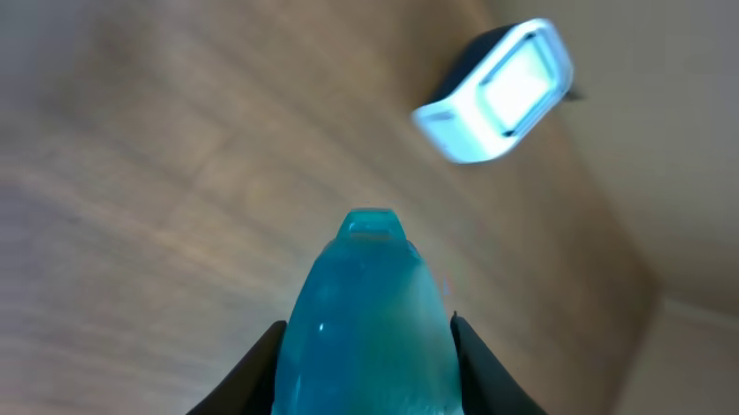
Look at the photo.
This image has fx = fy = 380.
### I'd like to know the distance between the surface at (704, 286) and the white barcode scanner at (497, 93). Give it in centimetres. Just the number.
69.3

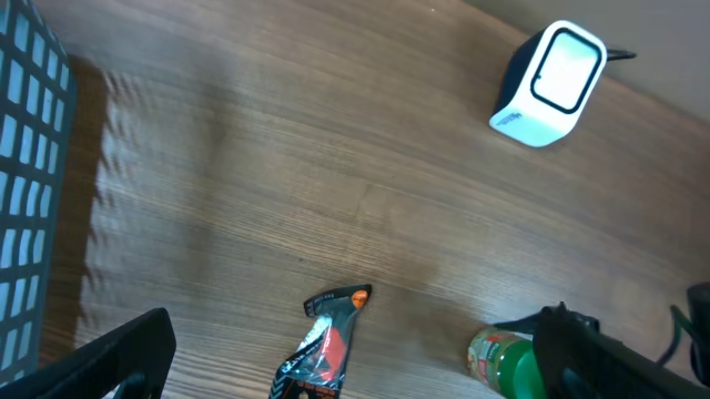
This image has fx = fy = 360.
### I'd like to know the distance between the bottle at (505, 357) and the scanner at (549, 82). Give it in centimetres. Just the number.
31.0

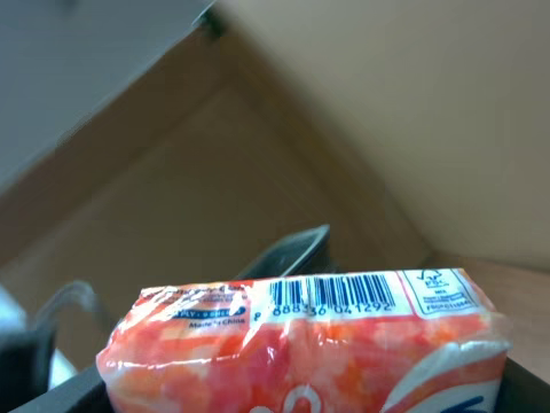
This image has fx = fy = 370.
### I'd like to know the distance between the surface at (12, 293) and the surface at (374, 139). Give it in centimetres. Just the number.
83.2

